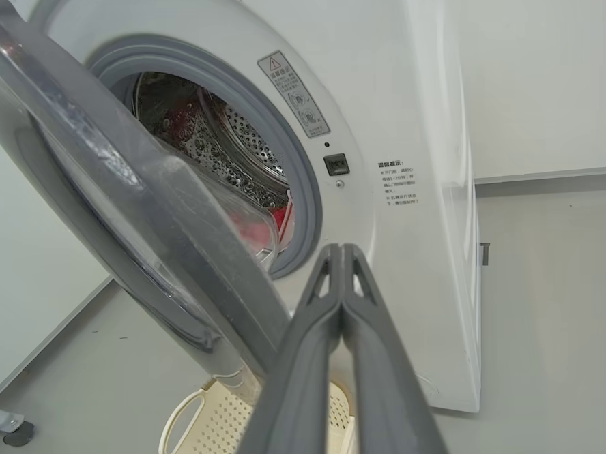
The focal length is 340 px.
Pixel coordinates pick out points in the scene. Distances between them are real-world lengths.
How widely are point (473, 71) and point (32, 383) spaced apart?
1.355 metres

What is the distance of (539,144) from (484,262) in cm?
30.6

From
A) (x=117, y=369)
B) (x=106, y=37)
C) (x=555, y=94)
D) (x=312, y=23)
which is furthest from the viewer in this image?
(x=117, y=369)

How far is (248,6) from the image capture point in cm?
24.0

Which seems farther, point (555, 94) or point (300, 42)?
point (555, 94)

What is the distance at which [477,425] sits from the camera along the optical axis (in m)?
0.468

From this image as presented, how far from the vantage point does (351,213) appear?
0.328m

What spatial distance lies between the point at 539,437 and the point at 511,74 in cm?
65.9

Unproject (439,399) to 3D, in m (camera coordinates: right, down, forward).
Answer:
(0.197, 0.249, 0.475)

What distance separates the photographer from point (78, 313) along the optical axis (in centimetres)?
113.1

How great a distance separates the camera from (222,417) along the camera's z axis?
57.3cm

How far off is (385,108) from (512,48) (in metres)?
0.594

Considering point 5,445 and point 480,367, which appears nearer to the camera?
point 480,367

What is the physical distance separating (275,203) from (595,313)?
0.560 m

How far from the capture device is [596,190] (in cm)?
73.8

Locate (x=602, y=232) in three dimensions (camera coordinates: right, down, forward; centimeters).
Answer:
(61.8, 1.1, 64.5)

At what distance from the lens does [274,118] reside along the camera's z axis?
11.72 inches

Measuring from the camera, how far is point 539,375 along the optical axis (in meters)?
0.488

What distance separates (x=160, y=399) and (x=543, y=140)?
1.015m

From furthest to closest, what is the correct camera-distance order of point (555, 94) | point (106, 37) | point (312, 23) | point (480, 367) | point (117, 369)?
point (117, 369), point (555, 94), point (480, 367), point (106, 37), point (312, 23)

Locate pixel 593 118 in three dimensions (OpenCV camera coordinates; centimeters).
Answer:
(60.8, -22.7, 65.1)

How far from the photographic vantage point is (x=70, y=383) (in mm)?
878

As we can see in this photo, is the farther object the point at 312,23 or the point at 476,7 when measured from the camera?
the point at 476,7
